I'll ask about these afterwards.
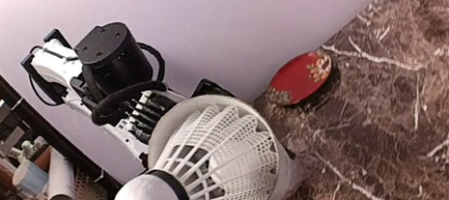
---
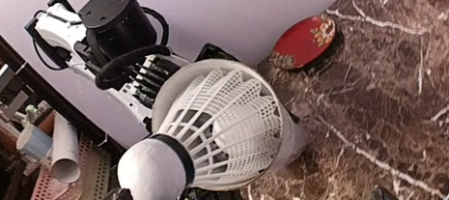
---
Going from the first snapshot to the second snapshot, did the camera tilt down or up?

Down.

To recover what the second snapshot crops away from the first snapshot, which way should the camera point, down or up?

Up.

